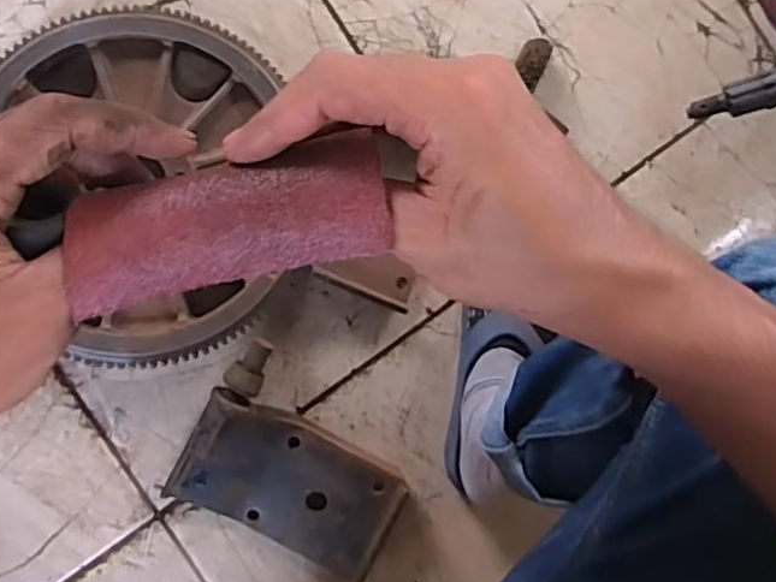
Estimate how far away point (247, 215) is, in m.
0.220
